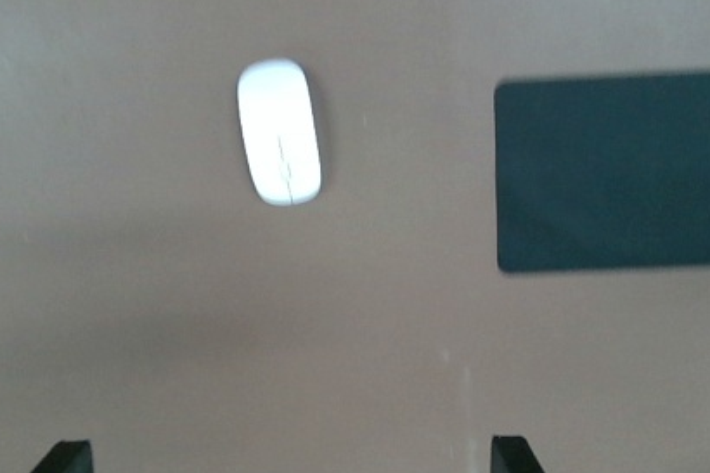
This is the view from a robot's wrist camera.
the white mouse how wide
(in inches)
2.3 inches.

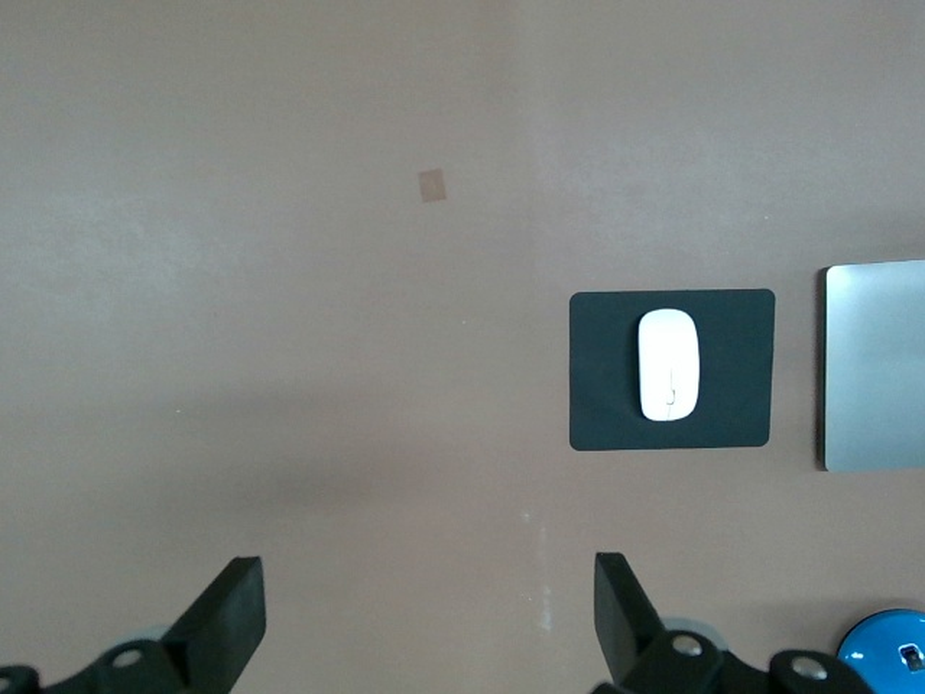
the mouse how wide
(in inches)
2.3 inches.

